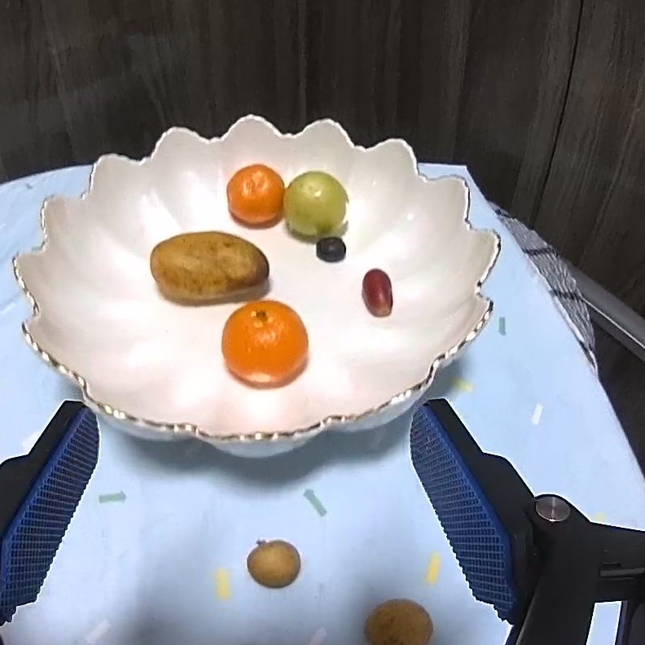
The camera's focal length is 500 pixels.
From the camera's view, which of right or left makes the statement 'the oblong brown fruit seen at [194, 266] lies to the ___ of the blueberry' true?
left
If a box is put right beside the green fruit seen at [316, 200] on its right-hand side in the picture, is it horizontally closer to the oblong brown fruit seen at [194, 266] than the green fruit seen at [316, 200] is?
no
